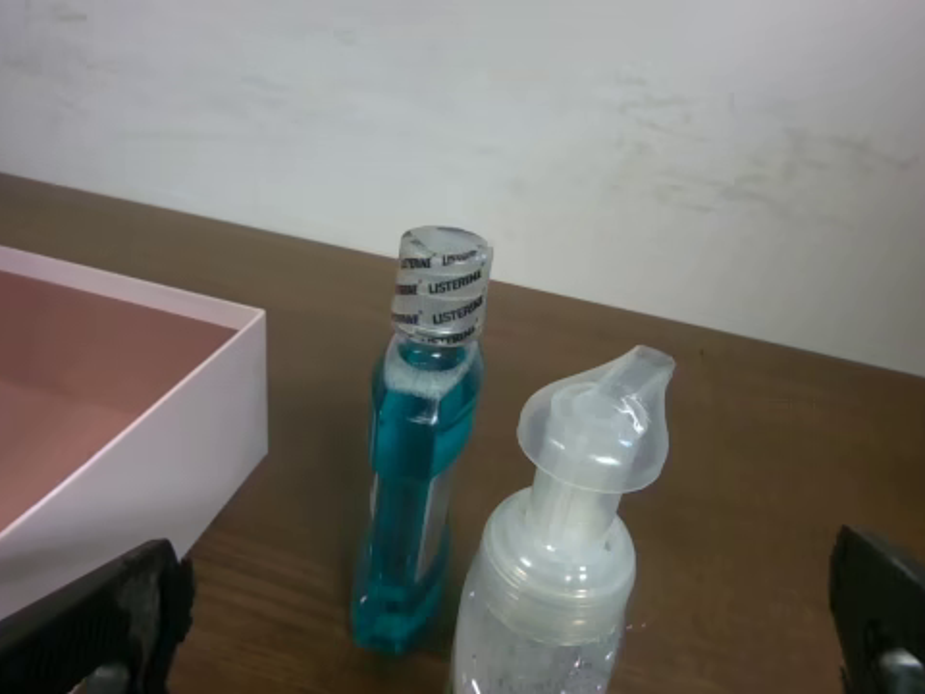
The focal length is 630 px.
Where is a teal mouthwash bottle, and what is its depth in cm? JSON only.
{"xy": [421, 453], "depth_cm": 20.9}
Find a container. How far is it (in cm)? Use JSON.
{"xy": [160, 453], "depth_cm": 24.9}
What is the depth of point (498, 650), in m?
0.16
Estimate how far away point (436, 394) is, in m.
0.20
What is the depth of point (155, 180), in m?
0.65
